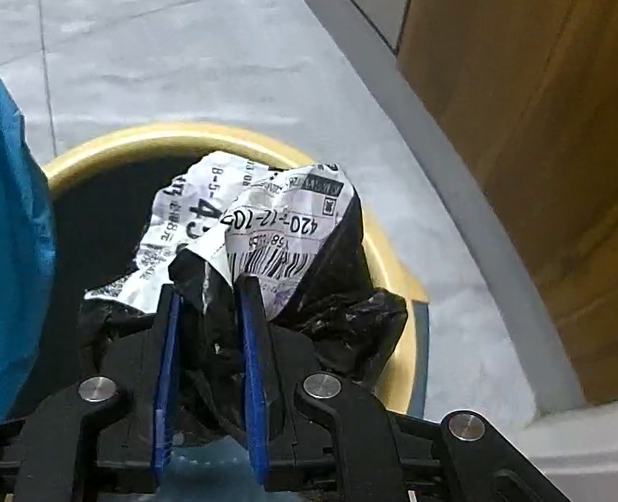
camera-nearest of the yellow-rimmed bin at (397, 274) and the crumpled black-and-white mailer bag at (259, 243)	the crumpled black-and-white mailer bag
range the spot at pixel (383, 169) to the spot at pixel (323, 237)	19.2 inches
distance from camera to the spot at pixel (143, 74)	24.8 inches
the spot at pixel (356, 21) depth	23.2 inches
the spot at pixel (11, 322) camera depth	6.1 inches
